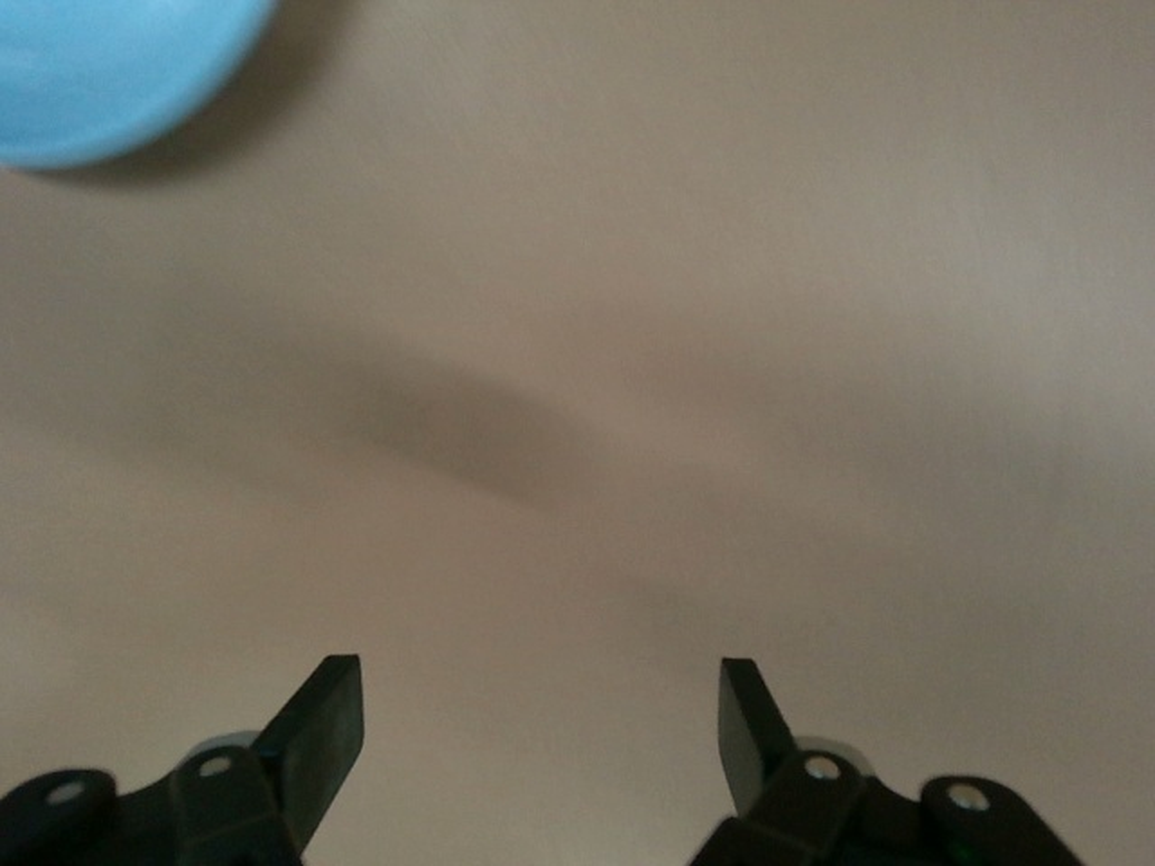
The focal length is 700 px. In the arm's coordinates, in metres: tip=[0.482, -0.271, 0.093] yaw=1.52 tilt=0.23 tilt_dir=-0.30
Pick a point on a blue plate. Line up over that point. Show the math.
Blue plate: at (101, 76)
Where the gripper would land: (568, 534)
Offset right in the image ~ -0.130 m
Offset up in the image ~ 0.151 m
Image right, in the arm's axes = (cos(yaw), sin(yaw)) = (cos(1.52), sin(1.52)) = (0.051, 0.999)
Image up, in the arm's axes = (-sin(yaw), cos(yaw)) = (-0.999, 0.051)
Move = offset right * image right + offset up * image up = -0.130 * (0.051, 0.999) + 0.151 * (-0.999, 0.051) = (-0.157, -0.122) m
Goal = tip + move = (0.482, -0.271) + (-0.157, -0.122) = (0.325, -0.393) m
Distance to move = sqrt((-0.157)**2 + (-0.122)**2) = 0.199 m
Lined up before the move (within 0.02 m)? 0.199 >= 0.02, so no
